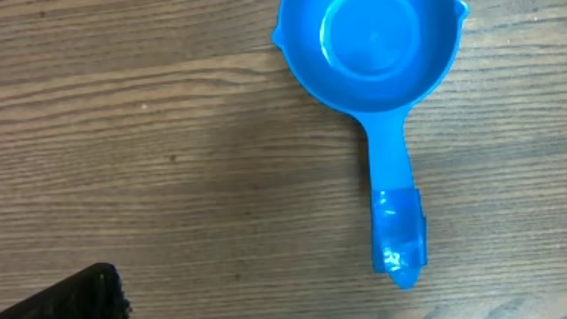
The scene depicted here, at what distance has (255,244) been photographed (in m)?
0.296

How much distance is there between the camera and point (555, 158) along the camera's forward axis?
25.3cm

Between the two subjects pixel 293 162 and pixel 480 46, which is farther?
pixel 293 162

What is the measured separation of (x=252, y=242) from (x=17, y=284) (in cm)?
15.0

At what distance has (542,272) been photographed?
0.264 meters

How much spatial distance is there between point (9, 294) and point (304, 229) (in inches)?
7.44

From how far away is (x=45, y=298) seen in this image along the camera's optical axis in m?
0.084

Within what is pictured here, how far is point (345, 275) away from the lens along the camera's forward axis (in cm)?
28.8

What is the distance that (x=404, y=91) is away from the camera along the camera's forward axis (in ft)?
0.800

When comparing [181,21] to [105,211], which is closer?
[181,21]

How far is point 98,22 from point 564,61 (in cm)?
27.0

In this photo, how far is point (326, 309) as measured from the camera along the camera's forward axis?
29.3 centimetres

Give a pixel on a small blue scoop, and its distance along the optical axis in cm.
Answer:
(373,30), 26.0 cm

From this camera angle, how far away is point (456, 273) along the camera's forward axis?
0.275 metres

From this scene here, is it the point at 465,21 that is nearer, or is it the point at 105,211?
the point at 465,21

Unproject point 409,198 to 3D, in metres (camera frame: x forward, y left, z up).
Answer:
(0.226, -0.060, -0.018)

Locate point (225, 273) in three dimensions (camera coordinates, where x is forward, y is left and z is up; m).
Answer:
(0.302, 0.033, -0.067)
